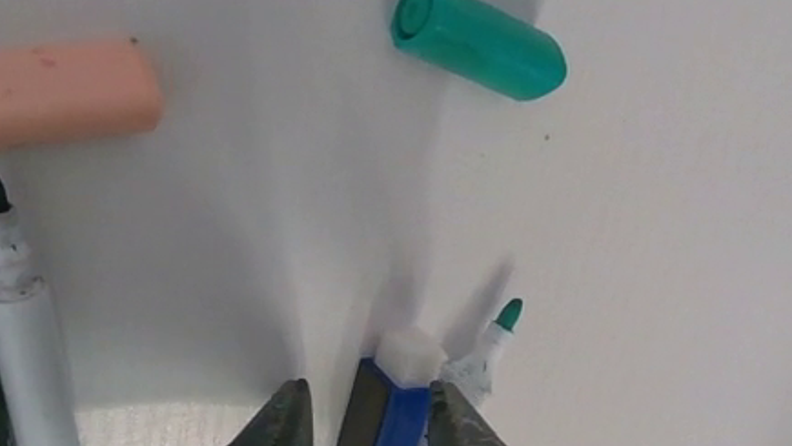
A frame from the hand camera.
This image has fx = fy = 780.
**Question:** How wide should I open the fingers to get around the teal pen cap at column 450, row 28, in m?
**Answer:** 0.012 m

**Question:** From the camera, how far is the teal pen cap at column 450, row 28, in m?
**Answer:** 0.121 m

